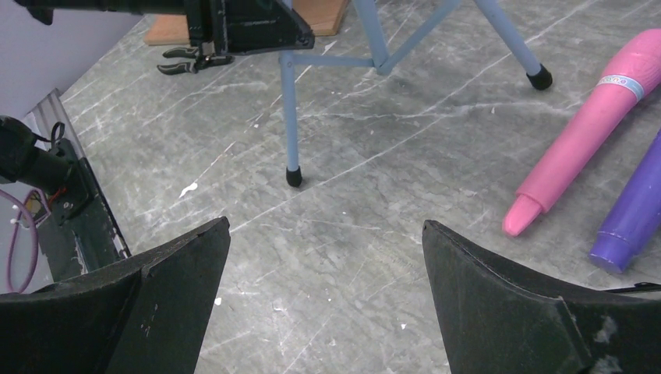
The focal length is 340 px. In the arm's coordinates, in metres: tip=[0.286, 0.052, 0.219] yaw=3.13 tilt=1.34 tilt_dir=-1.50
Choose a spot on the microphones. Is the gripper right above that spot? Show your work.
Microphones: pixel (585, 132)
Spot straight below the gripper: (404, 295)
Offset right in the image ≈ 0.180 m
Offset up in the image ≈ 0.129 m
Image right, in the arm's axes = (cos(yaw), sin(yaw)) = (cos(3.13), sin(3.13)) = (-1.000, 0.012)
Image up, in the arm's axes = (-sin(yaw), cos(yaw)) = (-0.012, -1.000)
Move = offset right · image right + offset up · image up = 0.180 · (-1.000, 0.012) + 0.129 · (-0.012, -1.000) = (-0.182, -0.127) m
Target = tip + move = (0.286, 0.052) + (-0.182, -0.127) = (0.104, -0.075) m
Distance to move = √((-0.182)² + (-0.127)²) = 0.222 m
Lined up (within 0.02 m)? 0.222 ≥ 0.02, so no
